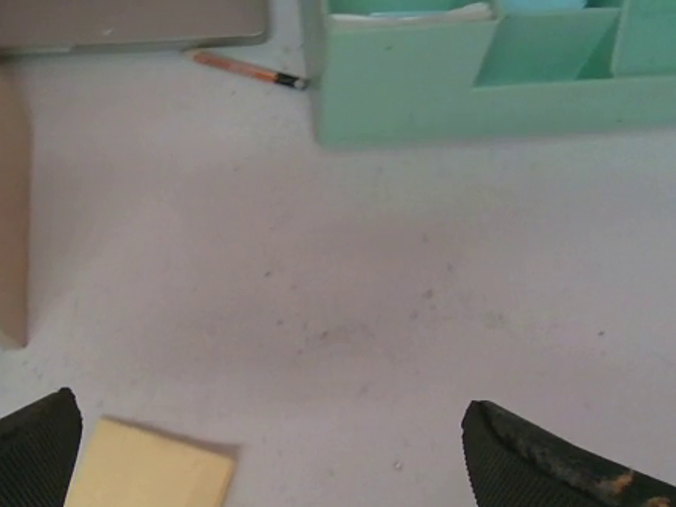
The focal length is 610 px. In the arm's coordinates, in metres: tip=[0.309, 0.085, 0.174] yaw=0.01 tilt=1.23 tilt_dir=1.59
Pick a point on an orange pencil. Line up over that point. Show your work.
Orange pencil: pixel (206, 57)
Going straight down, the gripper lands at: (280, 491)
Offset right in the picture ≈ -0.050 m
Offset up in the picture ≈ 0.269 m
Picture right, in the arm's axes = (cos(yaw), sin(yaw)) = (cos(0.01), sin(0.01)) = (1.000, 0.010)
Picture up, in the arm's axes = (-sin(yaw), cos(yaw)) = (-0.010, 1.000)
Move = offset right · picture right + offset up · picture up = -0.050 · (1.000, 0.010) + 0.269 · (-0.010, 1.000) = (-0.053, 0.269) m
New position = tip + move = (0.309, 0.085) + (-0.053, 0.269) = (0.256, 0.354) m
Distance to move = √((-0.053)² + 0.269²) = 0.274 m
Lined up already (within 0.02 m)? 0.274 ≥ 0.02, so no
